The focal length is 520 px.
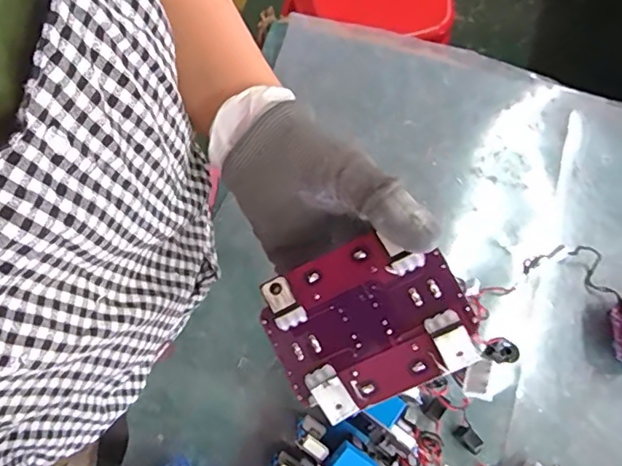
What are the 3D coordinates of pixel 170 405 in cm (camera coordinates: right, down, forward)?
(-14.9, 18.1, 52.3)

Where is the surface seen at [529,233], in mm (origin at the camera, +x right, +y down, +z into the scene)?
(237, 2, 629)

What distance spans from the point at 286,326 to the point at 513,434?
38.7cm

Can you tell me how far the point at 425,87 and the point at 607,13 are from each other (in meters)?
1.40

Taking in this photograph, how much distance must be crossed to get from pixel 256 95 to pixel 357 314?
0.450ft

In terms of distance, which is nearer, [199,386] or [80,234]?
[80,234]

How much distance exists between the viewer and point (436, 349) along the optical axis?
27.4 cm

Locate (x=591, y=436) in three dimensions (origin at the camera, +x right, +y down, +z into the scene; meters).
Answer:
(0.280, 0.209, 0.575)

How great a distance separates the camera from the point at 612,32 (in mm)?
1789

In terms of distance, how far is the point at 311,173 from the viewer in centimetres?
28.3

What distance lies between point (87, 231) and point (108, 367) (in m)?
0.10

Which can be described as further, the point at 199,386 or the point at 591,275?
the point at 591,275

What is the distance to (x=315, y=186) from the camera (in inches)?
11.21

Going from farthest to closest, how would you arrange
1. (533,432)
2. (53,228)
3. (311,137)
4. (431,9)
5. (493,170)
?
(431,9)
(493,170)
(533,432)
(311,137)
(53,228)

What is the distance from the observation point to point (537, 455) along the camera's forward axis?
55.9 centimetres

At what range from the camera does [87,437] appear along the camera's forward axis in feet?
0.99

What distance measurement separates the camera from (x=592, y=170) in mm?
666

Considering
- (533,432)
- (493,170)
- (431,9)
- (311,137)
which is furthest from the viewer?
(431,9)

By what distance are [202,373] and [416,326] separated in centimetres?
32.0

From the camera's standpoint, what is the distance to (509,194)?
2.128 ft

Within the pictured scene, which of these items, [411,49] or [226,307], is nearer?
[226,307]

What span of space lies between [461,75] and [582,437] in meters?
0.43

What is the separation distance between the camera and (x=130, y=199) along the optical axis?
0.23 meters
